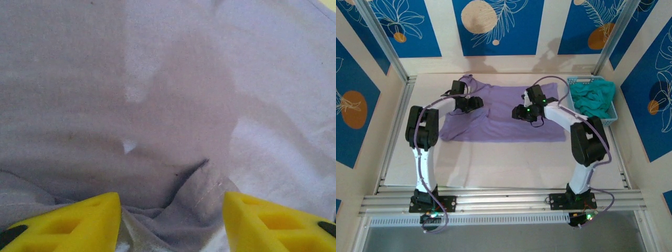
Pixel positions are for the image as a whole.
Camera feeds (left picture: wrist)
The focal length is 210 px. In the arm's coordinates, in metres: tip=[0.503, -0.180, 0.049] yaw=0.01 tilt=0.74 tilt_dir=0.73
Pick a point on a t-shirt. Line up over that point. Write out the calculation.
T-shirt: pixel (173, 105)
Where the gripper would land: (147, 190)
Offset right in the image ≈ 0.016 m
Offset up in the image ≈ 0.047 m
Image right, in the arm's axes = (cos(yaw), sin(yaw)) = (cos(0.01), sin(0.01)) = (1.000, 0.010)
Image up, in the arm's axes = (-sin(yaw), cos(yaw)) = (-0.010, 1.000)
Move = offset right × image right + offset up × image up = 0.016 × (1.000, 0.010) + 0.047 × (-0.010, 1.000) = (0.016, 0.047) m
New position = tip + move = (0.503, -0.180) + (0.016, 0.047) = (0.519, -0.133) m
Distance to move = √(0.016² + 0.047²) = 0.050 m
Lined up to begin with (within 0.02 m)? 0.050 ≥ 0.02, so no
